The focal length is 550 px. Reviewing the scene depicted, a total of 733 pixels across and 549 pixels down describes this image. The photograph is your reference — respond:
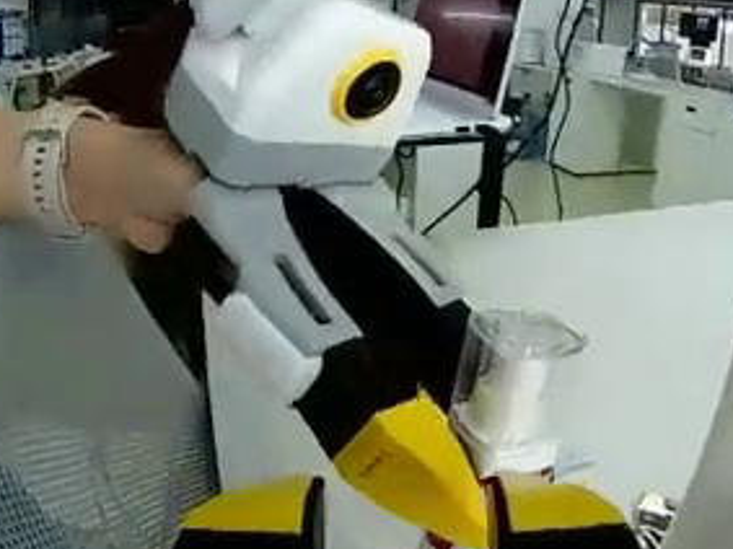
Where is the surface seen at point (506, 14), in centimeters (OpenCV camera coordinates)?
(15.4, -29.2, 55.0)

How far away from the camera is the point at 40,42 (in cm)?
387.6

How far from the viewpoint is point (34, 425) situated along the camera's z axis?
0.662 feet

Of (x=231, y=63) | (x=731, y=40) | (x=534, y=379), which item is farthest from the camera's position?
(x=731, y=40)

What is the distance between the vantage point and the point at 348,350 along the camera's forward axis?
5.82 inches

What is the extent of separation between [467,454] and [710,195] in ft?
9.552

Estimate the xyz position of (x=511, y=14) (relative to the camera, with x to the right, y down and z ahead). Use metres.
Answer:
(0.157, -0.286, 0.538)

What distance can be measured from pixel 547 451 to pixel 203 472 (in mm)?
228

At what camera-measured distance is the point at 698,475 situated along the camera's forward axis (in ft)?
0.458

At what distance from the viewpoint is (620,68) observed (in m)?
3.206

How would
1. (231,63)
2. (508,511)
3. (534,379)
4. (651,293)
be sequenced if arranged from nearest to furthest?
(508,511)
(534,379)
(231,63)
(651,293)

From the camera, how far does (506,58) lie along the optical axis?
1.803 feet

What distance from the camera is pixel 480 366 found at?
14.0 cm

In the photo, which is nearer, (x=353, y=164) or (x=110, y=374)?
(x=353, y=164)

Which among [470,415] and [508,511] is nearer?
[508,511]

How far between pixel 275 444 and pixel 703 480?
0.242m

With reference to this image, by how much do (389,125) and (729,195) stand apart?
280.7 cm

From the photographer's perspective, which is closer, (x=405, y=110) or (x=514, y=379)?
(x=514, y=379)

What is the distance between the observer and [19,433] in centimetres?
18.9

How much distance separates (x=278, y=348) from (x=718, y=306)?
1.561 ft

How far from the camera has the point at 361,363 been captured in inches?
5.80

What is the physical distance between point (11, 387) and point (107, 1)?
486.2 centimetres

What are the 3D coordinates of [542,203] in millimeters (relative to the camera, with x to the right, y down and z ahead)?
(993, -398, 2959)
